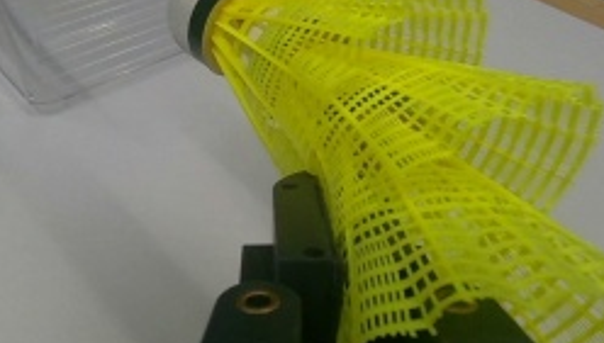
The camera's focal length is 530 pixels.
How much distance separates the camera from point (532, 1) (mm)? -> That's 374 mm.
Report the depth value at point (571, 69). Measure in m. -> About 0.316 m.
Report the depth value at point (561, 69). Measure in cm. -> 31.5 cm.
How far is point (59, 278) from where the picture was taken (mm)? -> 182 mm, roughly.
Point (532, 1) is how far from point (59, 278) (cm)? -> ~34.8 cm
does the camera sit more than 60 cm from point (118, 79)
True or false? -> False
